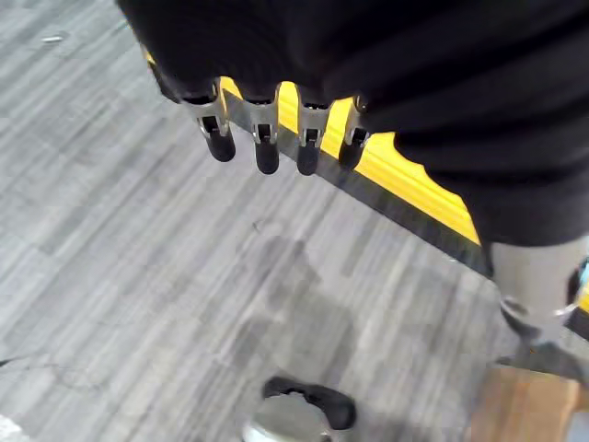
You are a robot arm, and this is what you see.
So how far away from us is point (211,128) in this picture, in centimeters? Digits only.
14.0
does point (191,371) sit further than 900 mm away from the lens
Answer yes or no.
No.
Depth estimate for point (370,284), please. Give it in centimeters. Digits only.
62.6
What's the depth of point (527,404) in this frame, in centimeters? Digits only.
55.4
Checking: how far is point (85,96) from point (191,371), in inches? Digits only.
27.6
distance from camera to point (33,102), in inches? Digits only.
27.5
